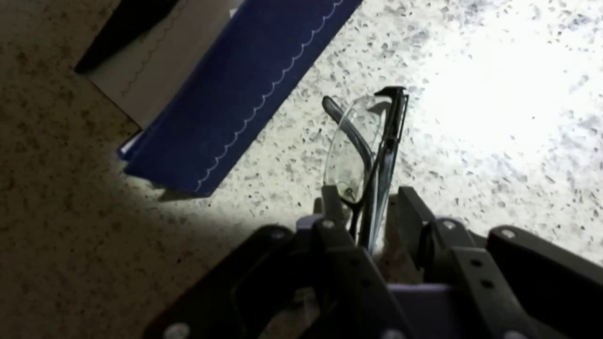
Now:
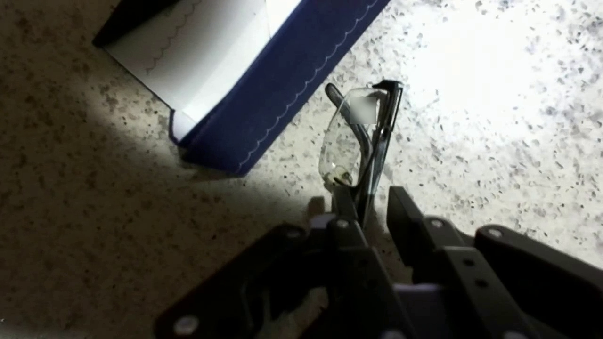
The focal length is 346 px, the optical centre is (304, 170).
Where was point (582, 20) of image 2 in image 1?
[562, 19]
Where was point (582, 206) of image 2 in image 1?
[583, 227]
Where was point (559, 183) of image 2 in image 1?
[552, 201]
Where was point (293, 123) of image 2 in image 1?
[258, 140]
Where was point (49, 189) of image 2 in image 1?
[31, 210]
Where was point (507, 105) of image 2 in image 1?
[483, 113]
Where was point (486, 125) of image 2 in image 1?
[462, 136]
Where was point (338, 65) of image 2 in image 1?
[302, 80]
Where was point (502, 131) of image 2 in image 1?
[480, 142]
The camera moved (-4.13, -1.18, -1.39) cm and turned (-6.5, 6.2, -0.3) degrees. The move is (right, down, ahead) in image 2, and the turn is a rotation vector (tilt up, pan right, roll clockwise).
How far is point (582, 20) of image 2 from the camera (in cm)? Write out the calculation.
Same point in image 1: (562, 19)
Lens distortion: small
Without the rotation = (562, 19) rotated by (6.5, -6.2, 0.3) degrees = (521, -16)
Shift in x = 521 - 582 = -61 px
Pixels from centre = 521 - 304 = 217 px
Depth = (focal length * move right - pixels from centre * move ahead) / shift = (346 * (-4.13) - 217 * (-1.39)) / (-61) = (-1428.98 - (-301.63)) / (-61) = -1127.35 / (-61) = 18.5 cm
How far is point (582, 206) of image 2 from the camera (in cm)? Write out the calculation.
Same point in image 1: (583, 227)
Lens distortion: small
Without the rotation = (583, 227) rotated by (6.5, -6.2, 0.3) degrees = (523, 186)
Shift in x = 523 - 582 = -59 px
Pixels from centre = 523 - 304 = 219 px
Depth = (focal length * move right - pixels from centre * move ahead) / shift = (346 * (-4.13) - 219 * (-1.39)) / (-59) = (-1428.98 - (-304.41)) / (-59) = -1124.57 / (-59) = 19.1 cm
